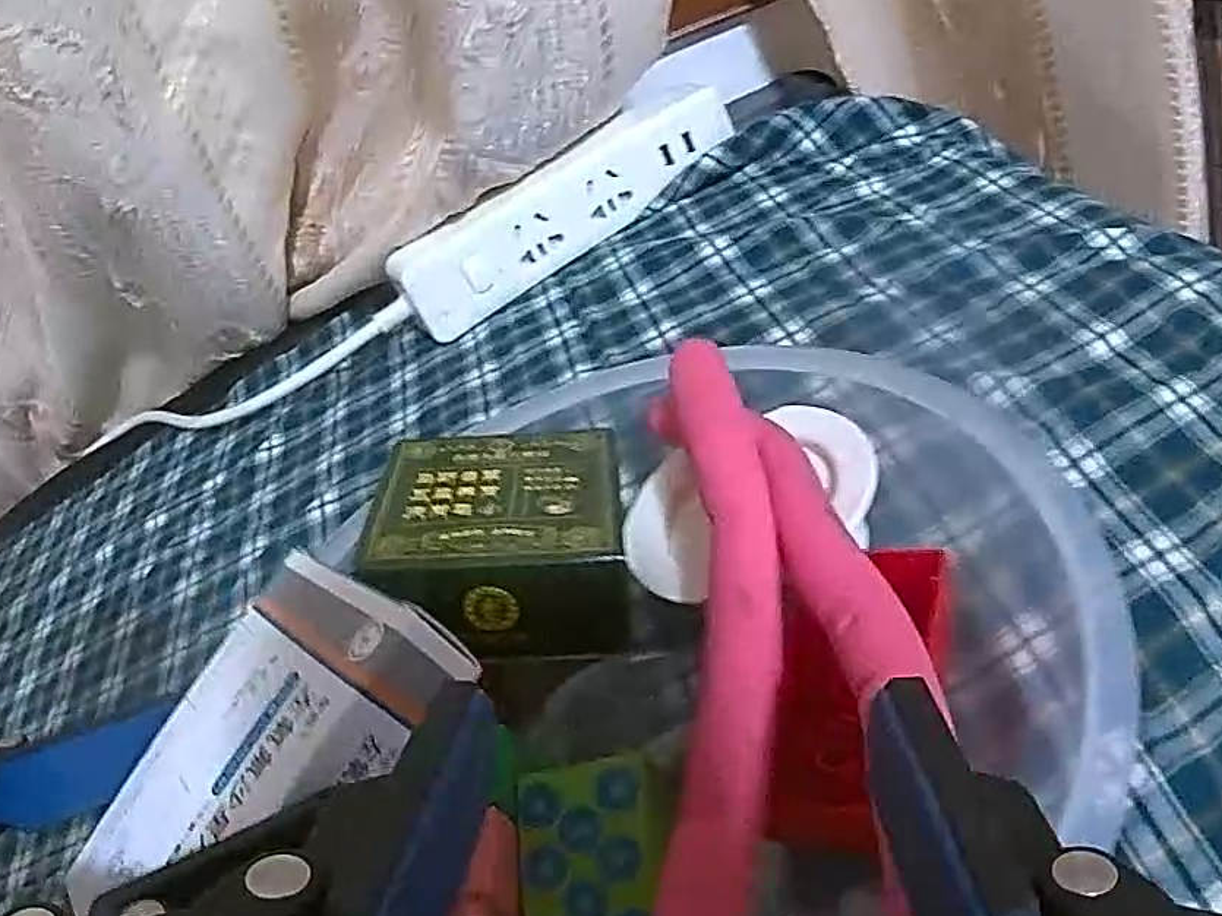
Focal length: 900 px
Given the dark green box @ 499,536 and the white power strip @ 523,231, the farther one from the lens is the white power strip.
In camera coordinates, the green dotted block @ 589,820 has a depth of 170 mm.
In the real scene, the dark green box @ 499,536 and the white power strip @ 523,231 are separated by 240 mm, point to point.
